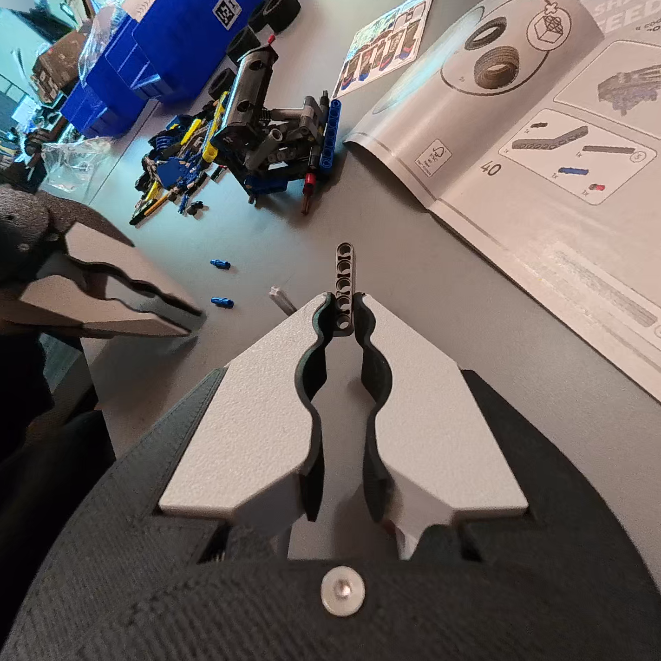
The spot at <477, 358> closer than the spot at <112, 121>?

Yes.

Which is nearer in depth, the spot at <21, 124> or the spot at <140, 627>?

The spot at <140, 627>.

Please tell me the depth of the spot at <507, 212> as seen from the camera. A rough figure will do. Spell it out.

Six inches.

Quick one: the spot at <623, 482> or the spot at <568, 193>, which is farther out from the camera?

The spot at <568, 193>.

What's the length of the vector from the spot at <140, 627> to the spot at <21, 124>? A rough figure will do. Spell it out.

Two hundred thirty-seven inches.

